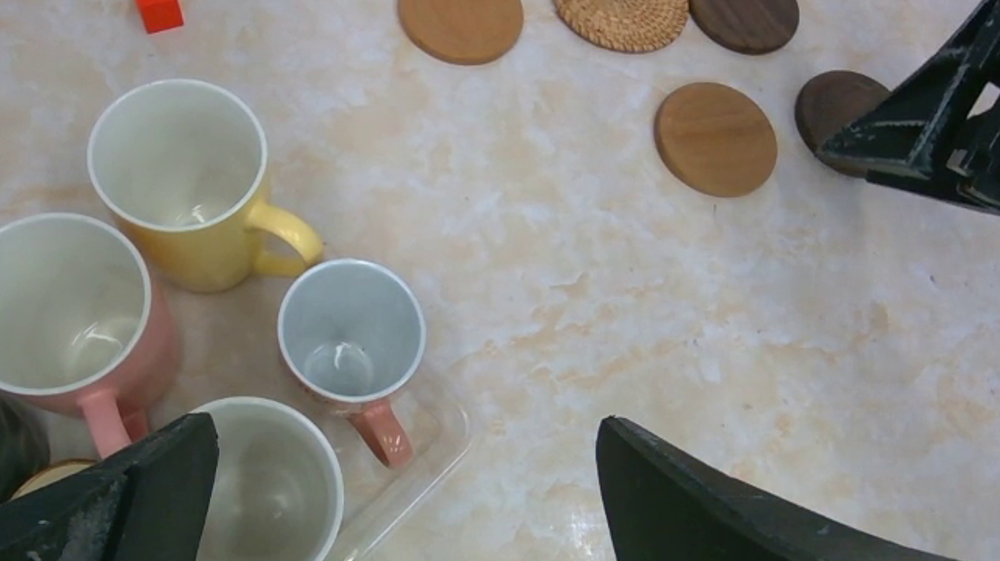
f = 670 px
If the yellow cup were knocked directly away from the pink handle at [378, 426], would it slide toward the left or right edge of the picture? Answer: Left.
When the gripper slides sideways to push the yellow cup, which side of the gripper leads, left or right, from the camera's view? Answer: Left.
